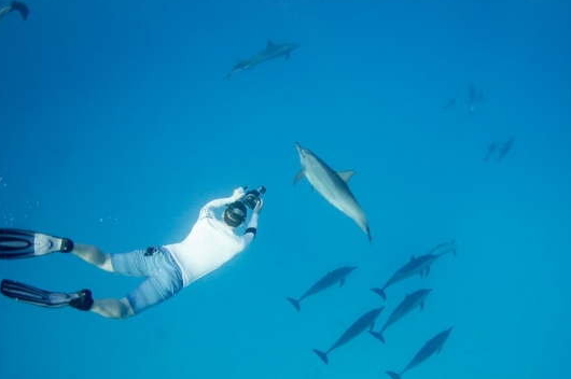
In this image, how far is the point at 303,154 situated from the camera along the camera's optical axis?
5.60 meters

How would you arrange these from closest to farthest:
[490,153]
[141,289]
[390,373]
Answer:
1. [141,289]
2. [390,373]
3. [490,153]

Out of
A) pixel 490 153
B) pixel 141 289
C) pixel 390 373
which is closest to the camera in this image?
pixel 141 289

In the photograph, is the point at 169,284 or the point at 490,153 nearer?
the point at 169,284

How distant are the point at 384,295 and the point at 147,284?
8.12 metres

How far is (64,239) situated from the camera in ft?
15.3

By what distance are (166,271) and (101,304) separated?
0.93m

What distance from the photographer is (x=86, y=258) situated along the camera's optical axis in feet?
15.9

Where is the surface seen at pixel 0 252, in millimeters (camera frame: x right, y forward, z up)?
(-3573, 4401, -787)

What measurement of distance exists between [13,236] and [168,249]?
6.30ft

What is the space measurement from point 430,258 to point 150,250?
892cm

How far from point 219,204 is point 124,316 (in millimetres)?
2099

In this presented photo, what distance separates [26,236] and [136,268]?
1427mm

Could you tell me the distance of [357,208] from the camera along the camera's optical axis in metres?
5.17

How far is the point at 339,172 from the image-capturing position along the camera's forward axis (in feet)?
19.2

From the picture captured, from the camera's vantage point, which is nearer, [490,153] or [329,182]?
[329,182]

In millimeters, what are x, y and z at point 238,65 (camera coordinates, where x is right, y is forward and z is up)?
(-2116, 15852, 5607)

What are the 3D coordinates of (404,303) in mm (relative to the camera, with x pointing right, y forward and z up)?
(3554, 10762, -3392)

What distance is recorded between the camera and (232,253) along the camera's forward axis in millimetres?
5331

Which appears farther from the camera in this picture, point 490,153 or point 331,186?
point 490,153

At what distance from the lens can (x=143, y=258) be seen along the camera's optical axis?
5.09m

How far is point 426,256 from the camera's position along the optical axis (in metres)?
11.1

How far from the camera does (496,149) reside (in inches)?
749
